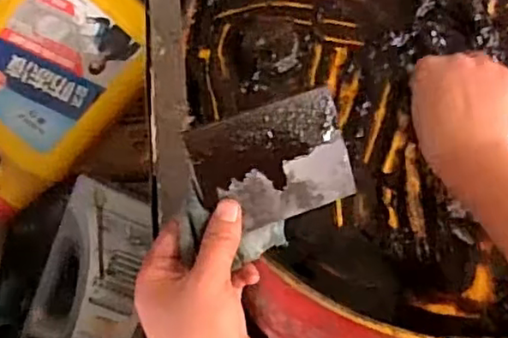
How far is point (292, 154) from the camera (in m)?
0.398
